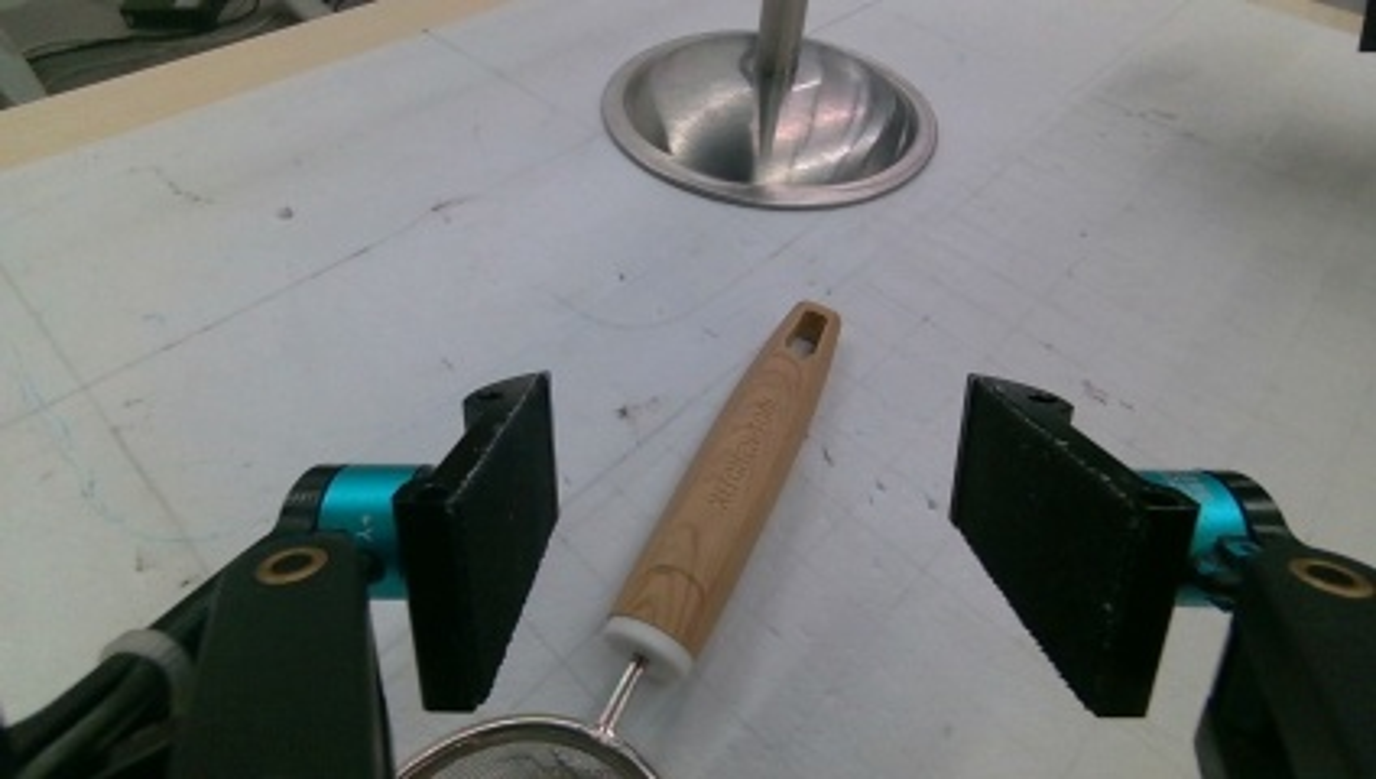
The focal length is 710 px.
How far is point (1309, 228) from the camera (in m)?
0.282
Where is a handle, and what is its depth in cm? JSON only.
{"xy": [731, 488], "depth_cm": 17.1}
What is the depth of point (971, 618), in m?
0.171
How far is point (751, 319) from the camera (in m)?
0.233
